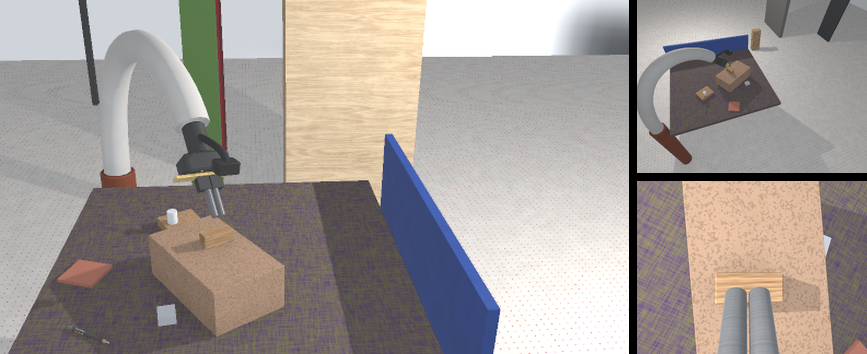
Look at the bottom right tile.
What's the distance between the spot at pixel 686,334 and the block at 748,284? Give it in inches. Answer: 7 inches
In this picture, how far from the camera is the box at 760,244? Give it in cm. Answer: 15 centimetres
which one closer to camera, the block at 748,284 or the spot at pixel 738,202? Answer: The block at 748,284
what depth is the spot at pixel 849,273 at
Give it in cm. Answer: 26 centimetres
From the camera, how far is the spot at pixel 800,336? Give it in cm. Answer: 15 centimetres
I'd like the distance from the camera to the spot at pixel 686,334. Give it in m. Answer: 0.22 metres
